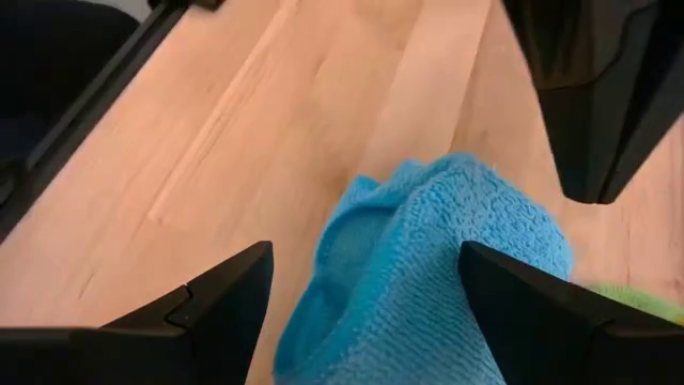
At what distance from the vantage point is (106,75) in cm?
20.7

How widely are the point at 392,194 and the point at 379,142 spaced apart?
0.262 feet

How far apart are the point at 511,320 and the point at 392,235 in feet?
0.13

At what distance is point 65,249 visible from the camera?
167 millimetres

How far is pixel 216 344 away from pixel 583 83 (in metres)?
0.11

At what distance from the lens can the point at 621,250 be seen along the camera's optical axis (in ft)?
0.59

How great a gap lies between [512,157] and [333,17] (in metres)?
0.15

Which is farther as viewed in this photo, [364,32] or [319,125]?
[364,32]

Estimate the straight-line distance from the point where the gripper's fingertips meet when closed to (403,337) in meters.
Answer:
0.03

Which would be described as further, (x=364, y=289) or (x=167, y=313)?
(x=364, y=289)

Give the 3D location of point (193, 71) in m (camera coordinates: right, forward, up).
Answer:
(-0.089, 0.214, 0.077)

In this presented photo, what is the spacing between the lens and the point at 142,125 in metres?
0.20

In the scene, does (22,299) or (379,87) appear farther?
(379,87)

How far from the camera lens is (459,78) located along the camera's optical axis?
221 mm

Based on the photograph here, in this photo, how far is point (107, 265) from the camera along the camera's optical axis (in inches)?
6.51

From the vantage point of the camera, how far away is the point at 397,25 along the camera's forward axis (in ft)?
0.78

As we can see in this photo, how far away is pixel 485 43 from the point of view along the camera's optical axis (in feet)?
0.77

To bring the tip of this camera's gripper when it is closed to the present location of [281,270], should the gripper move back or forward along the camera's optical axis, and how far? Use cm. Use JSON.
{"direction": "forward", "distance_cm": 6.0}

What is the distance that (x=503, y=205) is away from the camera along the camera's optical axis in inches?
4.68

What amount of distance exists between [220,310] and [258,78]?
0.17m

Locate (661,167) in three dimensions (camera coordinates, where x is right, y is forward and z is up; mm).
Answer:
(189, 202, 16)

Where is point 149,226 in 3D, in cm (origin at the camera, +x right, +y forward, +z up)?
(-9.5, 17.4, -1.6)

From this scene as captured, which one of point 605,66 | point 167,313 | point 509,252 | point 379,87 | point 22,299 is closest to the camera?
point 167,313

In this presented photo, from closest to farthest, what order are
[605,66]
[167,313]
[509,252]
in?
[167,313] → [605,66] → [509,252]

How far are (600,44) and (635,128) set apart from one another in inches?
1.04

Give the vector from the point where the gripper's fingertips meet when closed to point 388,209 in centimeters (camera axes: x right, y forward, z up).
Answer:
(0.7, 1.6, 1.3)

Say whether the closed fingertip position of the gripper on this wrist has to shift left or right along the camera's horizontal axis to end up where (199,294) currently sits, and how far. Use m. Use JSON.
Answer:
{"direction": "left", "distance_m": 0.038}
